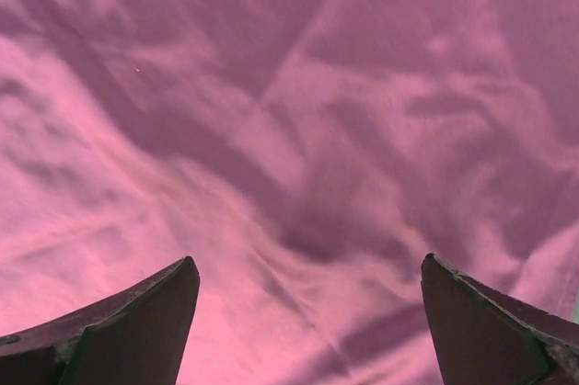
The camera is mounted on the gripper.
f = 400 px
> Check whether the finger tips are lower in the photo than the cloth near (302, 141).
yes
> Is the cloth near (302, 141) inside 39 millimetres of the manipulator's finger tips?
no
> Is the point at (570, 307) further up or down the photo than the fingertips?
down
